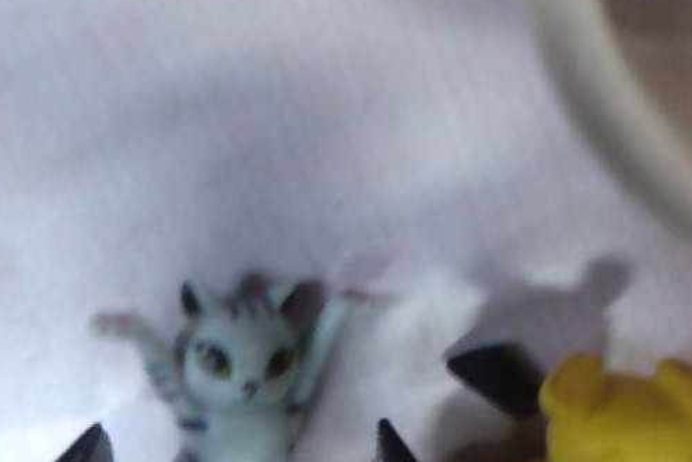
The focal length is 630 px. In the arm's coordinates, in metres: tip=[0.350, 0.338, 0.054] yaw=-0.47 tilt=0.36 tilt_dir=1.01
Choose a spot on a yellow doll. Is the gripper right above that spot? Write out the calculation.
Yellow doll: pixel (614, 436)
Going straight down, the gripper lands at: (247, 427)
Gap right in the image ≈ 0.053 m
Gap up in the image ≈ 0.001 m
Image right, in the arm's axes = (cos(yaw), sin(yaw)) = (cos(-0.47), sin(-0.47)) = (0.892, -0.453)
Image up, in the arm's axes = (-sin(yaw), cos(yaw)) = (0.453, 0.892)
Move = gap right × image right + gap up × image up = 0.053 × (0.892, -0.453) + 0.001 × (0.453, 0.892) = (0.048, -0.023) m
Target = tip + move = (0.350, 0.338) + (0.048, -0.023) = (0.398, 0.315) m
Distance to move = √(0.048² + (-0.023)²) = 0.053 m
Lined up (within 0.02 m)? 0.053 ≥ 0.02, so no
